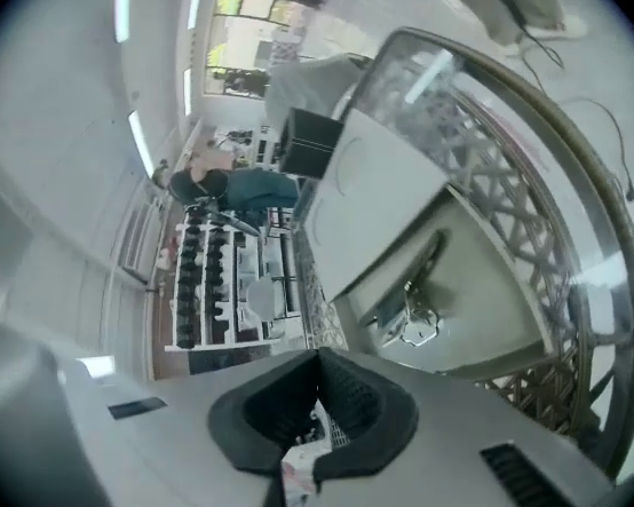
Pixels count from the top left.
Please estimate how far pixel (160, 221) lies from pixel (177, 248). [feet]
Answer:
3.6 ft
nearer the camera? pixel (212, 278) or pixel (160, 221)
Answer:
Pixel (212, 278)
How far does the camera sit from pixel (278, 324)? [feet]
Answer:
8.1 ft
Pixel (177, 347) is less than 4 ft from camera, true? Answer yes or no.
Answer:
No
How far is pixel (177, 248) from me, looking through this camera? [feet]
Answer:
8.1 ft
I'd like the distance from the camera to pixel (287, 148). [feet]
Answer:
0.9 ft
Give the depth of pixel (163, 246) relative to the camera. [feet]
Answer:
9.1 ft
